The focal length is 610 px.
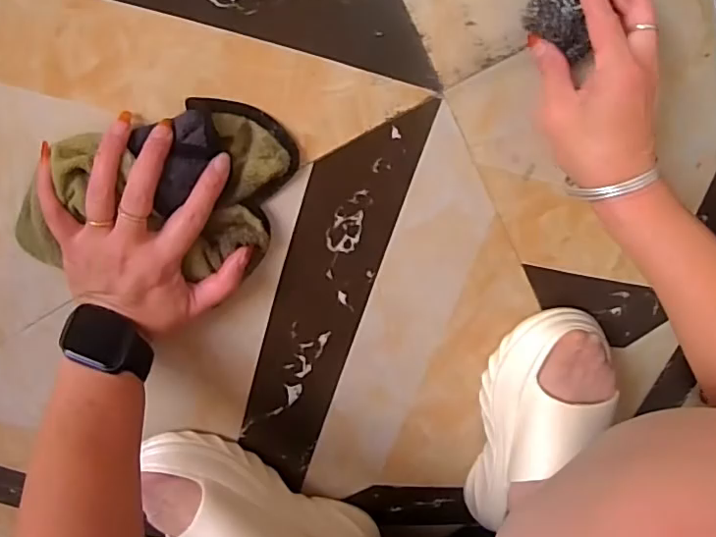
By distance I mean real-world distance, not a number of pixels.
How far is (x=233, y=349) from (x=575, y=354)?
25.9cm

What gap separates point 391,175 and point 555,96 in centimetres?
12.0

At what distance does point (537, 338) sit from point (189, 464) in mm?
292

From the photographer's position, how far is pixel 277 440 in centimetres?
49.8

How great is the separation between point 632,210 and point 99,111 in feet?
1.065

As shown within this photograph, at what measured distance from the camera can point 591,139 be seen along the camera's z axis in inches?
12.18

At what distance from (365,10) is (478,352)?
287mm

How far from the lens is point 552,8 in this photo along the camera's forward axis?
1.047 feet

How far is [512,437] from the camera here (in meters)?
0.486

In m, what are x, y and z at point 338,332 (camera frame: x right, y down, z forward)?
(-0.015, 0.048, 0.450)

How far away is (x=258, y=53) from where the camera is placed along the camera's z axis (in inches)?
13.38

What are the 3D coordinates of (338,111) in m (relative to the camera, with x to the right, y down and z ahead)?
(-0.013, -0.097, 0.365)

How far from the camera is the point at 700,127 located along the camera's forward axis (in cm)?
40.8

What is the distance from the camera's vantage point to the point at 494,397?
0.488m

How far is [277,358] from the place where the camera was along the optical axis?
0.453 m

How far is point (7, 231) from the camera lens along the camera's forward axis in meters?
0.370

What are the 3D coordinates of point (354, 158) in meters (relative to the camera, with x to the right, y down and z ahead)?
(-0.002, -0.070, 0.383)
